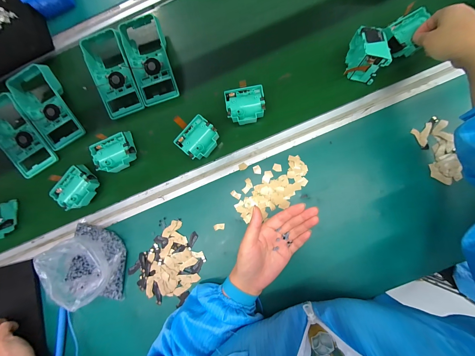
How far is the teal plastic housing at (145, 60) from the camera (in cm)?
45.3
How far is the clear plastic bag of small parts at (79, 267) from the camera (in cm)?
38.3
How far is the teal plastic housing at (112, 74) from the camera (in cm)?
46.3
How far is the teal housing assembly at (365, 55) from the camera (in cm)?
38.8
